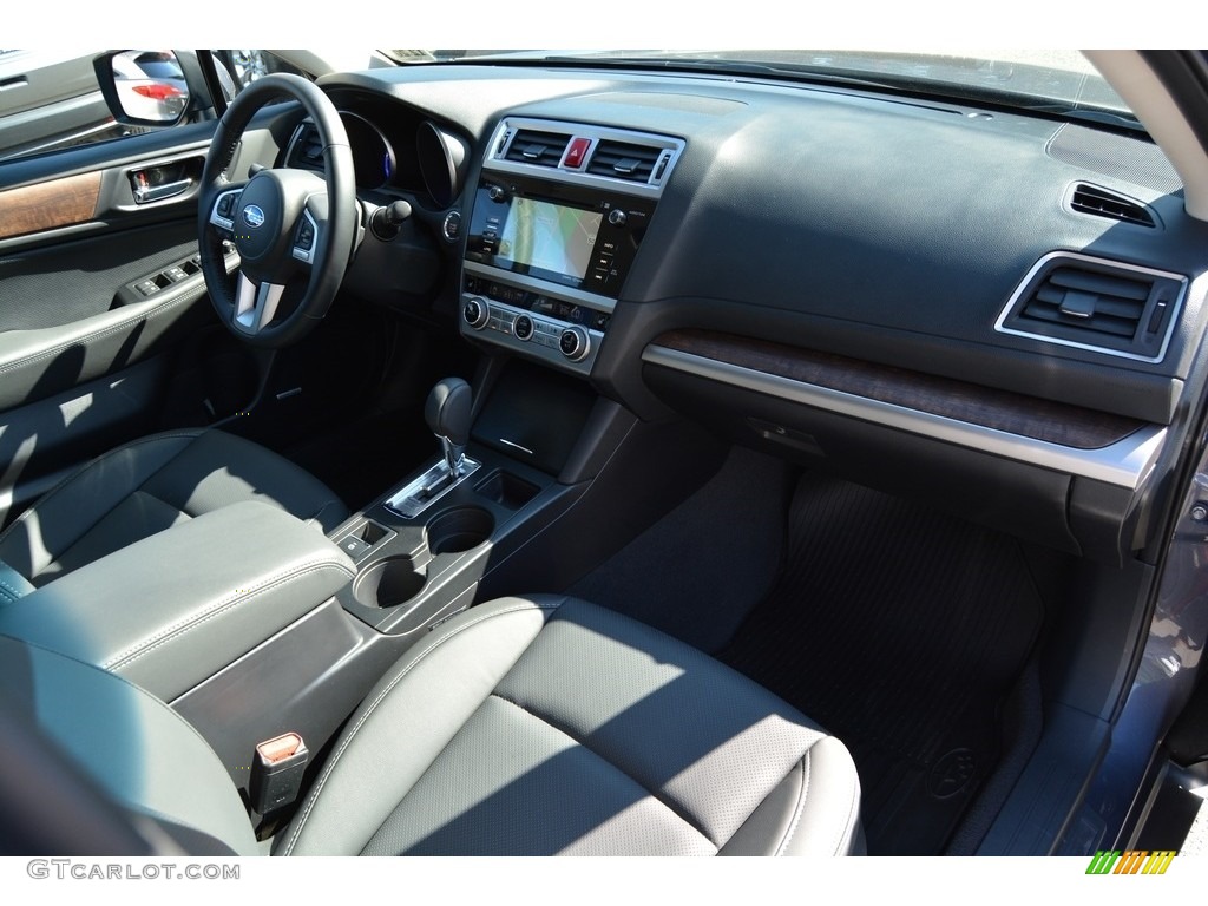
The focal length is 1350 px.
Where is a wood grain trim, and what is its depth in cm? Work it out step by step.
Position in the image: (911, 388)
Opposite edges: (661, 337), (1140, 428)
Apparent size = √((1140 − 661)² + (428 − 337)²) = 488 px
True size ≈ 53.8 cm
Distance = focal length × true size ÷ apparent size = 1350 × 53.8 ÷ 488 = 148.8 cm
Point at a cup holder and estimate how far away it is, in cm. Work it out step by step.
Position in the image: (389, 583)
Opposite edges: (353, 593), (424, 571)
Apparent size = √((424 − 353)² + (593 − 571)²) = 74 px
True size ≈ 9.0 cm
Distance = focal length × true size ÷ apparent size = 1350 × 9.0 ÷ 74 = 164.2 cm
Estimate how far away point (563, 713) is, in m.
1.360
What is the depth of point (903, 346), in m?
1.475
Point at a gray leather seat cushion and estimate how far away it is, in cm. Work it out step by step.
Position in the image: (576, 752)
Opposite edges: (340, 742), (852, 766)
Apparent size = √((852 − 340)² + (766 − 742)²) = 513 px
True size ≈ 50.0 cm
Distance = focal length × true size ÷ apparent size = 1350 × 50.0 ÷ 513 = 131.6 cm
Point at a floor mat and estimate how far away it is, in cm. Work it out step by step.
Position in the image: (895, 648)
Opposite edges: (852, 485), (943, 847)
Apparent size = √((943 − 852)² + (847 − 485)²) = 373 px
True size ≈ 50.1 cm
Distance = focal length × true size ÷ apparent size = 1350 × 50.1 ÷ 373 = 181.3 cm
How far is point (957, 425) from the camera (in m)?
1.456
